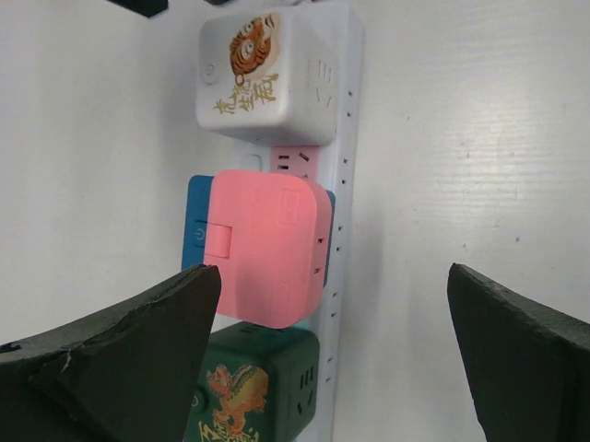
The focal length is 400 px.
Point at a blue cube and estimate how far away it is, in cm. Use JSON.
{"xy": [197, 226], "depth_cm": 20.6}
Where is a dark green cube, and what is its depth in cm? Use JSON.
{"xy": [257, 387], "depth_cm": 19.0}
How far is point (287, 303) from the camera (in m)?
0.168
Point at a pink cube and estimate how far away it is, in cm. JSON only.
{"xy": [266, 249], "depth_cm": 16.9}
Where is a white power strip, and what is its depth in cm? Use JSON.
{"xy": [345, 184], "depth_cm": 25.2}
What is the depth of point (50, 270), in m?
0.402
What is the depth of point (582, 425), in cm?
6.7
